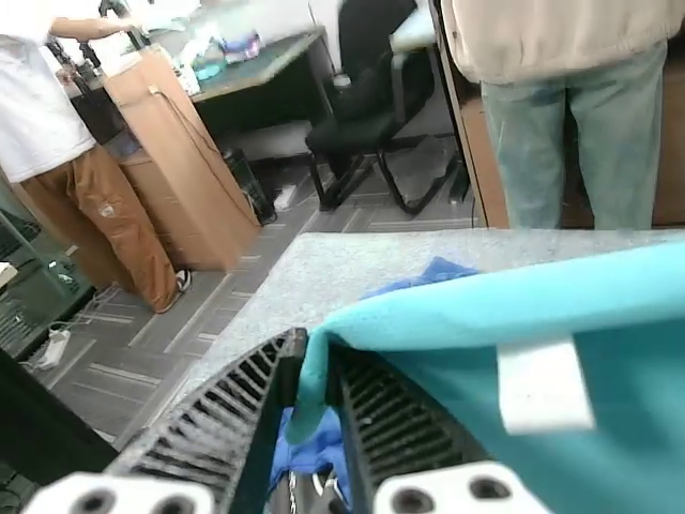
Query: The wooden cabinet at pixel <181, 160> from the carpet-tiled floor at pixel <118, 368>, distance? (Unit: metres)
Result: 0.92
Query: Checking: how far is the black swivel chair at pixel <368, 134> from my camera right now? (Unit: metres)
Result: 1.94
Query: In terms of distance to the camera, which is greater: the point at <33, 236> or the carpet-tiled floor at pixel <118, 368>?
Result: point at <33, 236>
